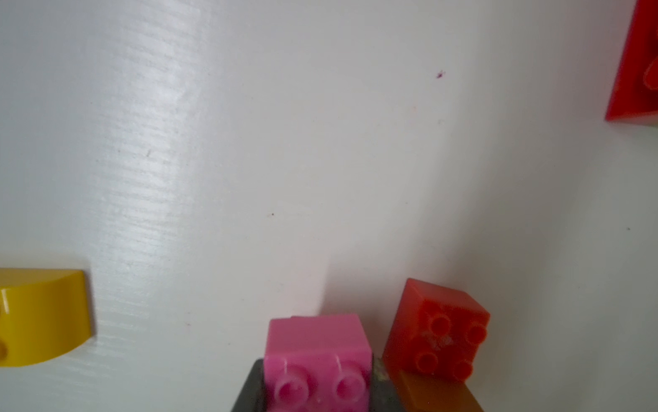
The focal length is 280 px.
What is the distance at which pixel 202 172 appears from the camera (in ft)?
0.375

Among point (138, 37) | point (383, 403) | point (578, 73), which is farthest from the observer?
point (578, 73)

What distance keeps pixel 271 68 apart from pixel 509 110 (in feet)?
0.328

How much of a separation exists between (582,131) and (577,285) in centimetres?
6.9

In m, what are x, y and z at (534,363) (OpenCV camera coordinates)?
(0.107, 0.077, 0.149)

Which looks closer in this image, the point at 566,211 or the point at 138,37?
the point at 138,37

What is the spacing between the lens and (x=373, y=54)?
11.5cm

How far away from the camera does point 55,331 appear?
0.107m

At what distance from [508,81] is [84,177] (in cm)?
17.8

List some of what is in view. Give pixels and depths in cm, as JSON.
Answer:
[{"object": "red brick", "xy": [438, 334], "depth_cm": 11.2}]

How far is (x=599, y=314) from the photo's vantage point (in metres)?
0.149

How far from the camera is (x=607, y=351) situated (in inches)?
6.06

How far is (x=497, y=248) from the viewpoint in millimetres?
136

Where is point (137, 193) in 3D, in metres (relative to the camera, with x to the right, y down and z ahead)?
(-0.080, -0.005, 0.113)

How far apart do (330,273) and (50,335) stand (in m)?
0.119

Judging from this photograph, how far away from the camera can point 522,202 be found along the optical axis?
0.133m

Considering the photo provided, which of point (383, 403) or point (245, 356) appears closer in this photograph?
point (383, 403)

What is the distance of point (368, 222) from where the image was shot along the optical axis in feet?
0.414
